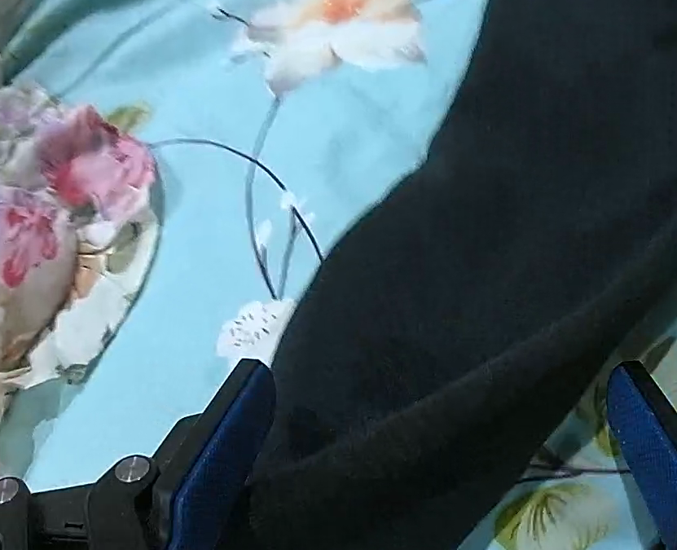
Question: Need the camera-distance difference: point (240, 13) minus point (485, 151). A rough figure will do. Reply in plain English.
Answer: The extra depth of point (240, 13) over point (485, 151) is 0.09 m.

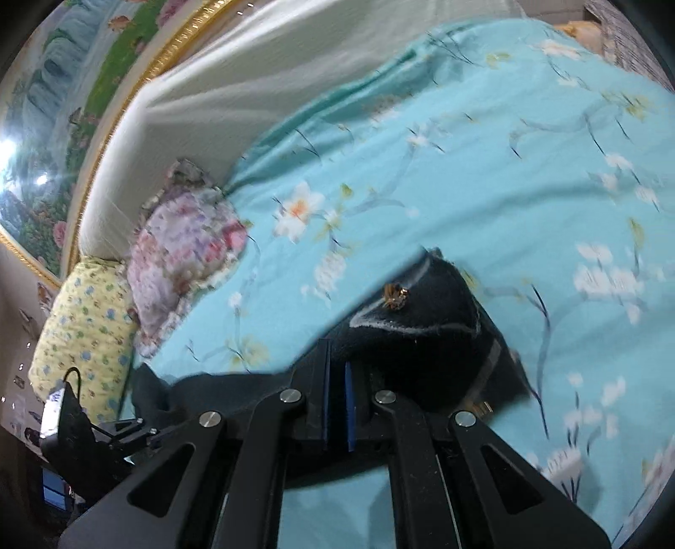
Question: Need the camera-distance difference: point (549, 279) minus point (206, 439). A rough figure will do. Reply in plain English.
Answer: The extra depth of point (549, 279) over point (206, 439) is 0.07 m.

